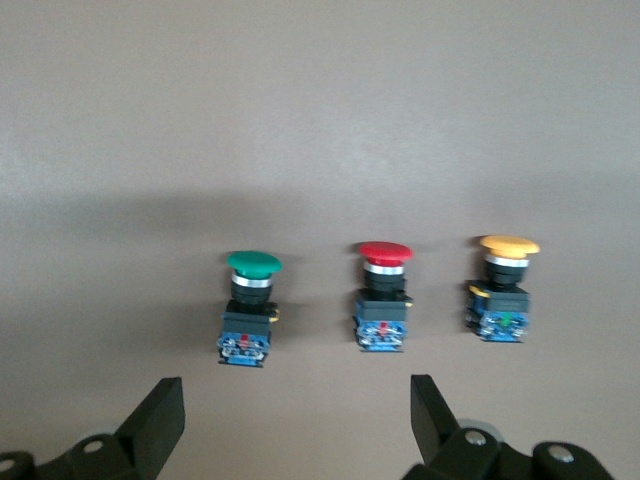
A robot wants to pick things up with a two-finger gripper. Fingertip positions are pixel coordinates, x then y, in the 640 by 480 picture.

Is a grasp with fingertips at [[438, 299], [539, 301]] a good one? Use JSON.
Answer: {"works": true}

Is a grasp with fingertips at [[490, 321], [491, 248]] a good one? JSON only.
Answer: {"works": false, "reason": "too_narrow"}

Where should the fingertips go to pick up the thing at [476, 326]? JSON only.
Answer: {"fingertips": [[455, 284], [526, 286]]}

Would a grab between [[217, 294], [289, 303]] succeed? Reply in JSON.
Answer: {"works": true}

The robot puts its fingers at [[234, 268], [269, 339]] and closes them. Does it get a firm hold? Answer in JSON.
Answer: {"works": false, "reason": "too_narrow"}

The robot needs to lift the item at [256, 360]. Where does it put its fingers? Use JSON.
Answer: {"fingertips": [[211, 299], [293, 309]]}

